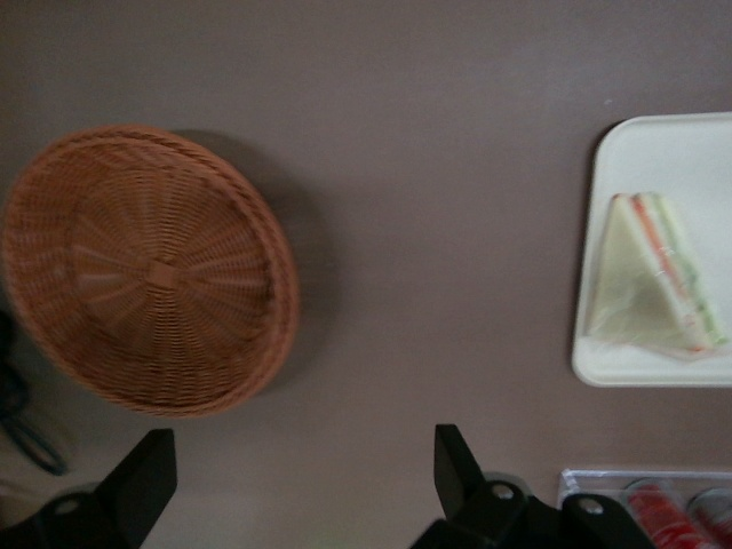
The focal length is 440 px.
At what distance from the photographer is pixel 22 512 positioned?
0.613m

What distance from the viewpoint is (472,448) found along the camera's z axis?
0.518 meters

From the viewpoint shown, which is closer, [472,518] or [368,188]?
[472,518]

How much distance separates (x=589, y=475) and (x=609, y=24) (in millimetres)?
470

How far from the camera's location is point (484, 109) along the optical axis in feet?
1.314

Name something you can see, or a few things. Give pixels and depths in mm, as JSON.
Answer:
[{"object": "basket", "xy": [143, 269], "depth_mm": 465}, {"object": "tray", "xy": [674, 148], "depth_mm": 396}, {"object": "sandwich", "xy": [658, 275], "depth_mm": 433}]

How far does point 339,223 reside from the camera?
1.460 ft

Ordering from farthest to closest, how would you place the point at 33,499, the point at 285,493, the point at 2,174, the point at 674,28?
the point at 33,499 → the point at 285,493 → the point at 2,174 → the point at 674,28

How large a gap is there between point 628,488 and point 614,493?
0.016 metres

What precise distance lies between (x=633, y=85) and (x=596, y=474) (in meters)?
0.419

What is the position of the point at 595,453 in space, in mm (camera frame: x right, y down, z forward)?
(260, 199, 507)

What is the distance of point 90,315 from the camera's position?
0.486 meters

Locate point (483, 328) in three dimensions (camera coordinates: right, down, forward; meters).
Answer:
(0.120, 0.051, 0.469)

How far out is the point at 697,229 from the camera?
0.417 m

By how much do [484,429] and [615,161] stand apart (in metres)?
0.313

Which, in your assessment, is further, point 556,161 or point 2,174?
point 2,174

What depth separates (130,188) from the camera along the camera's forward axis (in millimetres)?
435

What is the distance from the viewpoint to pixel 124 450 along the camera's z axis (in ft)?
1.848
